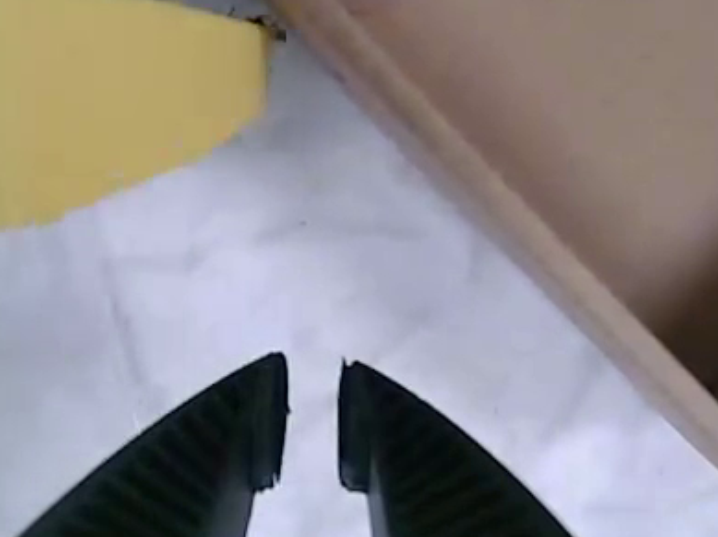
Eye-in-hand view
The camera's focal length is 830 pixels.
**Could you estimate how far the spot at pixel column 447, row 106 is from the camera?
[A] 0.081 m [B] 0.177 m**
B

**What's the distance from my viewpoint to the spot at pixel column 462, row 39?
[A] 0.089 m [B] 0.176 m**
B

**Depth to the spot at pixel column 654, row 80, please.
[A] 0.181 m [B] 0.284 m [C] 0.074 m [D] 0.116 m**
A

**From this vantage point, how far off is the spot at pixel column 338, row 23?
[A] 0.522 m [B] 0.254 m [C] 0.124 m [D] 0.060 m**
C

**At what distance from the camera does the spot at pixel column 451, row 322 appear?
[A] 0.087 m [B] 0.188 m [C] 0.040 m [D] 0.018 m**
B

**What's the depth to the spot at pixel column 460, row 381?
[A] 0.190 m [B] 0.300 m [C] 0.077 m [D] 0.121 m**
A

**Say how far the spot at pixel column 462, row 39 is from the spot at pixel column 447, row 106. In metres, please.**
0.014 m

